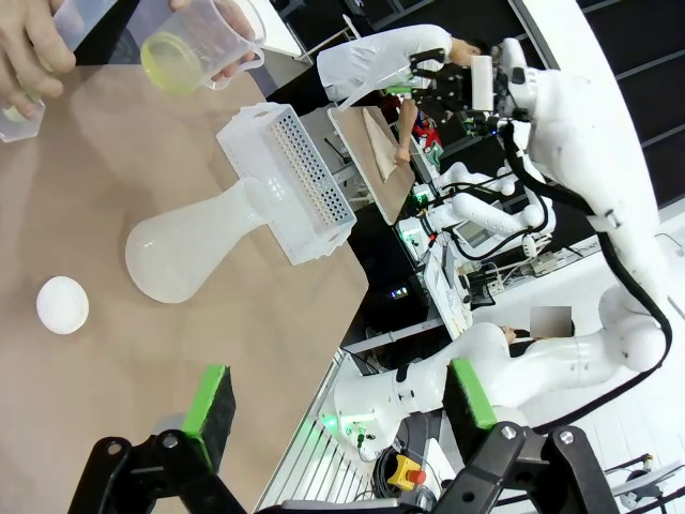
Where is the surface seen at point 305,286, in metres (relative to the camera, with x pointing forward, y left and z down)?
(0.690, 0.064, 0.040)

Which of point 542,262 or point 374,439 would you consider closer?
point 374,439

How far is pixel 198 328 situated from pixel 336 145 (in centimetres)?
363.5

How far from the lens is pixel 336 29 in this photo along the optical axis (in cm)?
364.3

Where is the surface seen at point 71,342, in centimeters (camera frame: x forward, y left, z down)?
(29.2, 25.0, 7.2)

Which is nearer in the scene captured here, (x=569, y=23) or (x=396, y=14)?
(x=569, y=23)

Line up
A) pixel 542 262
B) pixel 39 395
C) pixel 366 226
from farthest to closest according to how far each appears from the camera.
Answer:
pixel 542 262 > pixel 366 226 > pixel 39 395

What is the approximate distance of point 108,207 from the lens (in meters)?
0.383

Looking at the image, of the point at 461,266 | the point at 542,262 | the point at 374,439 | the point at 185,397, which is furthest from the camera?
the point at 542,262

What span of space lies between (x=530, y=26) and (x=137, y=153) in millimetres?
4286

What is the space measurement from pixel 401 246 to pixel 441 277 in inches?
12.33

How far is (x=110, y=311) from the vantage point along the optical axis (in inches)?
13.54

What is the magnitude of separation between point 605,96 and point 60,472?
15.455 feet

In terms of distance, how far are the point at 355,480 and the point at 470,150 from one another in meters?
4.292

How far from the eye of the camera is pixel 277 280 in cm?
62.2

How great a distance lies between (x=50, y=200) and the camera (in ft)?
1.035

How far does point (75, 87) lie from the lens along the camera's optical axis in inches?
14.82

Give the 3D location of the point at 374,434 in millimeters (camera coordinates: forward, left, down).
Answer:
(820, -73, 385)

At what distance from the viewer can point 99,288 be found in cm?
34.0

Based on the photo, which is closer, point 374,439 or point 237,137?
point 237,137

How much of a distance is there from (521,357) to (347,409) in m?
0.390

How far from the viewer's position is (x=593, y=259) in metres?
3.938

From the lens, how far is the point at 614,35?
2.891m
